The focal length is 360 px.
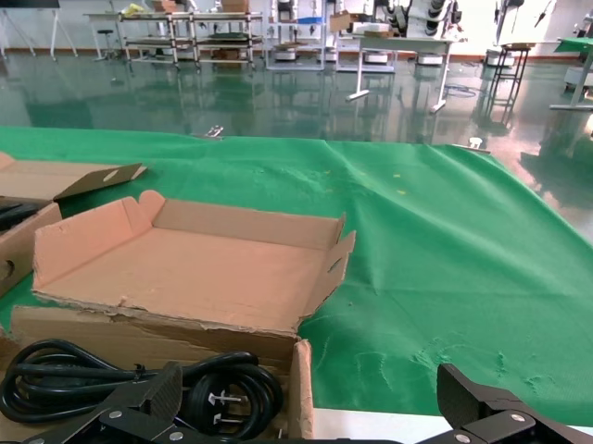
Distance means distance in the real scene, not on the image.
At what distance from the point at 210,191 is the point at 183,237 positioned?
0.122 metres

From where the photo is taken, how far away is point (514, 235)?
1.424 ft

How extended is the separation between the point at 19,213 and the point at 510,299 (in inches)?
19.85

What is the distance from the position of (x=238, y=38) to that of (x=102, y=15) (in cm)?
191.4

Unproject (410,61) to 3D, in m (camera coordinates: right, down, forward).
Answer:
(1.370, -1.984, 4.396)

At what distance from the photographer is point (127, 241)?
40.9cm

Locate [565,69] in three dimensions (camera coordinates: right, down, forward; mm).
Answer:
(3139, -1815, 4216)

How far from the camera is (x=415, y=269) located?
38.2 centimetres

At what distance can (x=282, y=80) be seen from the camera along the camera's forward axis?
3.906m

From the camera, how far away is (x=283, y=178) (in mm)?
563

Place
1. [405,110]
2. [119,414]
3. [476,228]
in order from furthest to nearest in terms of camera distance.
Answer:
[405,110]
[476,228]
[119,414]

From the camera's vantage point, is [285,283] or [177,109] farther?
[177,109]

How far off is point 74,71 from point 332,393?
5.364m

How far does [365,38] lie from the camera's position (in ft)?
8.990

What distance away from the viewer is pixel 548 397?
0.263 m

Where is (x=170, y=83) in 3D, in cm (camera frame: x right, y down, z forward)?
(-138.1, -151.1, 388.1)

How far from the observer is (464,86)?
12.057 feet

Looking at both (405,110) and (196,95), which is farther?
(196,95)

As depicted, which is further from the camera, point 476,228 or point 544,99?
point 544,99

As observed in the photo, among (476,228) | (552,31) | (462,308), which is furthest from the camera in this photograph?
(552,31)

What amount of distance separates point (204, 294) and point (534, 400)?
0.268 meters

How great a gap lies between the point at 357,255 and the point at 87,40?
6.049 metres

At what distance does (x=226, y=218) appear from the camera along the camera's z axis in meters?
0.442
